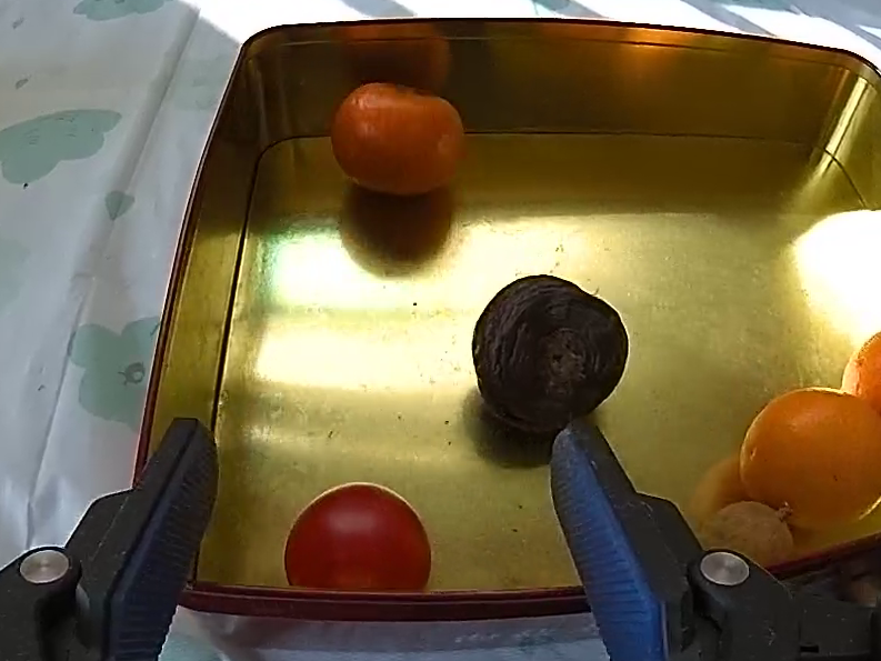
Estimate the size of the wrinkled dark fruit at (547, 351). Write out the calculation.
Real size ≈ 3.7 cm
Opposite edges: (509, 425), (581, 289)
Size in pixels = √((581 − 509)² + (425 − 289)²) = 154 px
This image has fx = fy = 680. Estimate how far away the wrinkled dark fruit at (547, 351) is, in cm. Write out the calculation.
Distance = focal length × real size / size in pixels = 680 × 3.7 / 154 = 16.3 cm
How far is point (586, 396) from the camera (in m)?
0.16
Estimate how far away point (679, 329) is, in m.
0.19
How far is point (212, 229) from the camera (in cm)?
17.4
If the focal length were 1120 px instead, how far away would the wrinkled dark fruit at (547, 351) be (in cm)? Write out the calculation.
Distance = focal length × real size / size in pixels = 1120 × 3.7 / 154 = 26.9 cm
